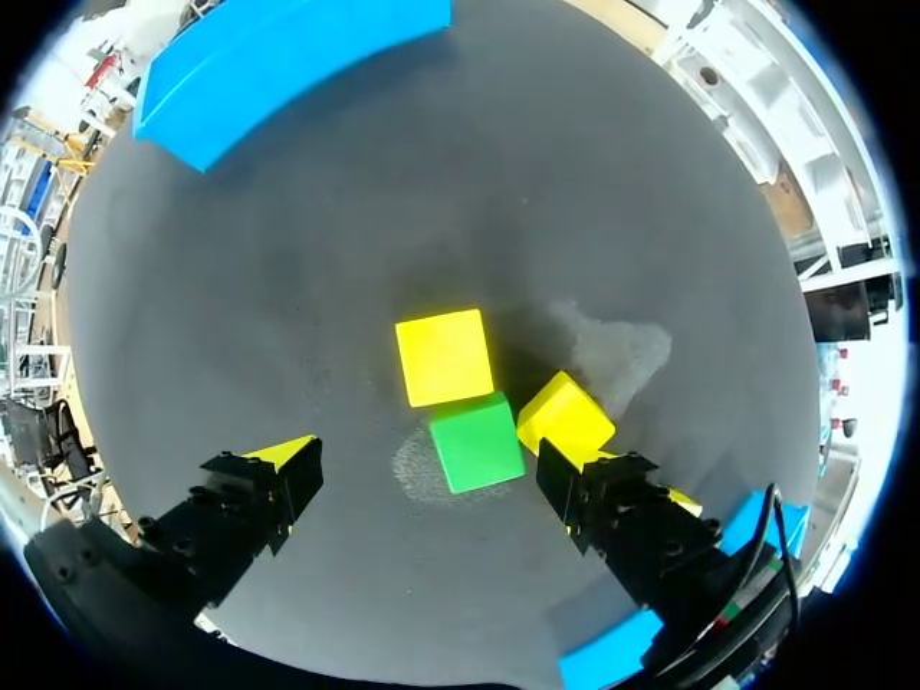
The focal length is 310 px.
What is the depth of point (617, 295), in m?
0.124
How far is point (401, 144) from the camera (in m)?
0.132
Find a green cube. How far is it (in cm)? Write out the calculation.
Location: (477, 444)
Edges: (437, 455), (516, 432)
Size in pixels = sqrt((516 - 437)^2 + (455 - 432)^2) = 82 px
True size ≈ 2.8 cm
Distance from the camera = focal length * true size / size in pixels = 310 * 2.8 / 82 = 10.6 cm
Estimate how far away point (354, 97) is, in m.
0.134
